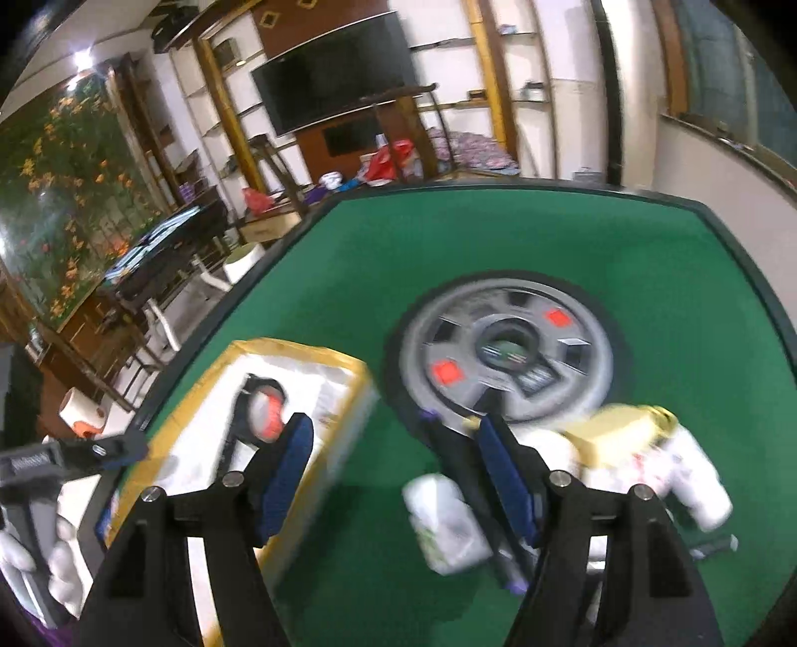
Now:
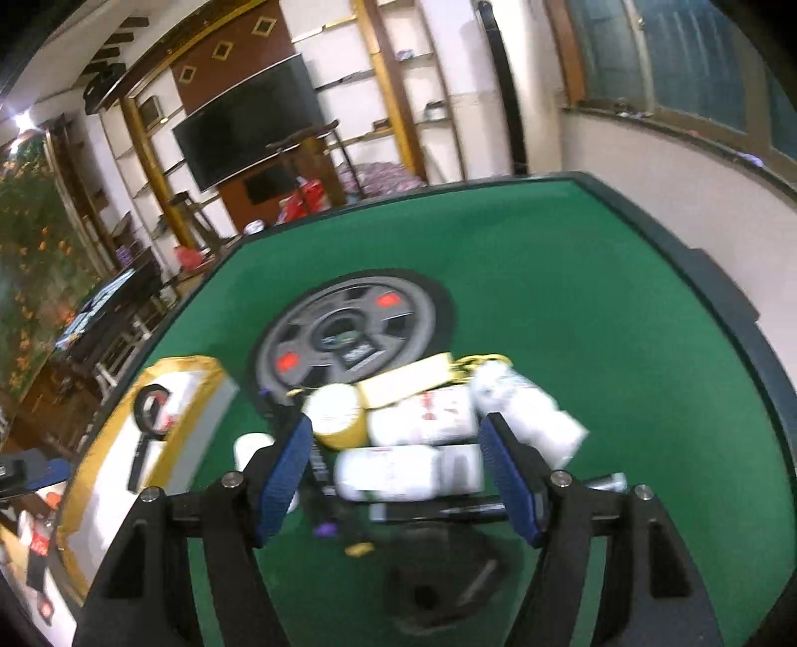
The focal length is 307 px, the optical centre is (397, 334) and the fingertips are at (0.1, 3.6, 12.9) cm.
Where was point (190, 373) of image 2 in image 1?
[322, 374]
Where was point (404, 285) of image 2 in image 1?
[571, 303]
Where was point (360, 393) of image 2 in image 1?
[574, 445]
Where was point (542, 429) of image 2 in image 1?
[703, 502]
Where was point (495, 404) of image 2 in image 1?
[685, 473]
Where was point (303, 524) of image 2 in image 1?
[493, 577]
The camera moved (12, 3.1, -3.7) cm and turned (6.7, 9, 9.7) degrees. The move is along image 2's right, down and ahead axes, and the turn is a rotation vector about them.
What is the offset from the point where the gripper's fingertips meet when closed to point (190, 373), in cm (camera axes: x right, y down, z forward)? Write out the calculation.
Match in image 1: (322, 374)
Lens distortion: too large to triangulate
Depth by eye ≈ 27.4 cm
Right of the camera ≈ -22.4 cm
Down from the camera ≈ 4.3 cm
Offset = (right, down, depth) - fingertips = (-22.4, 4.3, 27.4) - (0.1, 3.6, 12.9) = (-22.5, 0.7, 14.5) cm
If I closed now, would that point be between the fingertips? no
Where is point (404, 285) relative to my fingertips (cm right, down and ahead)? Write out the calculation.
Match in image 1: (571, 303)
Lens distortion: too large to triangulate
Depth by eye ≈ 34.2 cm
Right of the camera = (x - centre x) × depth / focal length = (404 - 397) × 34.2 / 307 = 0.8 cm
Down from the camera = (y - centre y) × depth / focal length = (285 - 334) × 34.2 / 307 = -5.5 cm
Offset = (right, down, depth) - fingertips = (0.8, -5.5, 34.2) - (0.1, 3.6, 12.9) = (0.7, -9.1, 21.3) cm
If I closed now, would that point be between the fingertips? no
